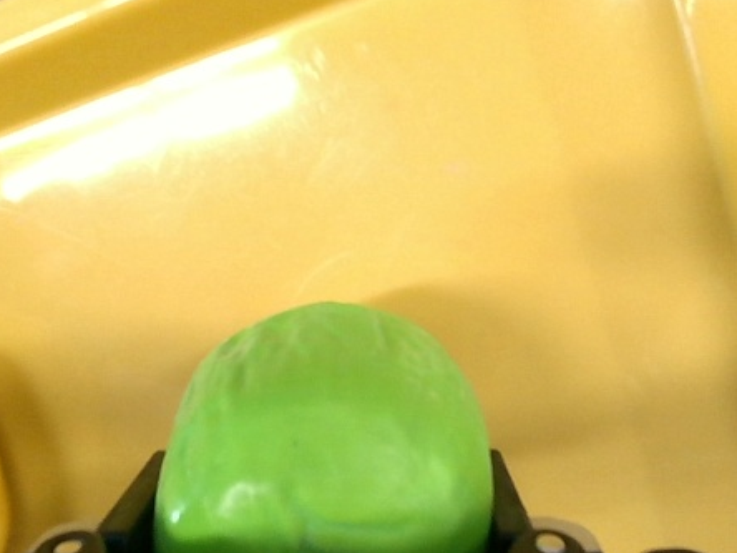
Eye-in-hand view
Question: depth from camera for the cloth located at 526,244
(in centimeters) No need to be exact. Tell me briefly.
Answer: The camera can't see the cloth from here.

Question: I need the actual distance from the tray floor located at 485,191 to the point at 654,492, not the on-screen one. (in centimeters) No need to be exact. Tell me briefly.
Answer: It's about 10 cm.

